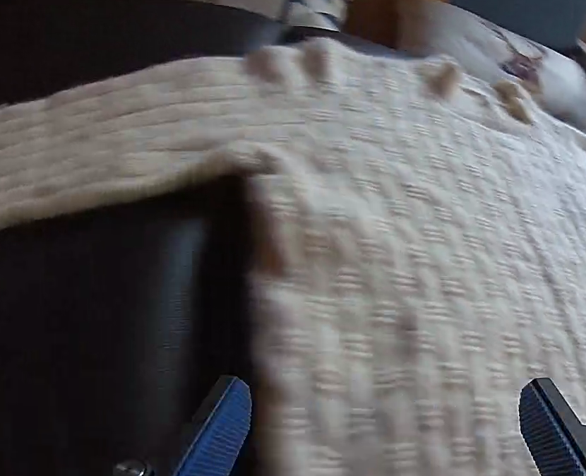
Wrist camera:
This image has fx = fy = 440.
From where the picture was taken, pixel (x=186, y=251) is about 9.0 inches away.
Measured in 3D, the distance from pixel (x=108, y=354) to pixel (x=106, y=138) is 5.3 inches.
The estimated depth of pixel (x=207, y=188) from the camera is 10.0 inches.
Pixel (x=539, y=20) sits 32.8 inches from the camera.
When pixel (x=253, y=87) and pixel (x=108, y=354) are compared by camera distance, the farther is pixel (x=253, y=87).
Pixel (x=58, y=11) appears at a camera distance of 14.3 inches.
The distance from the camera to pixel (x=106, y=138) comes out to 9.9 inches.
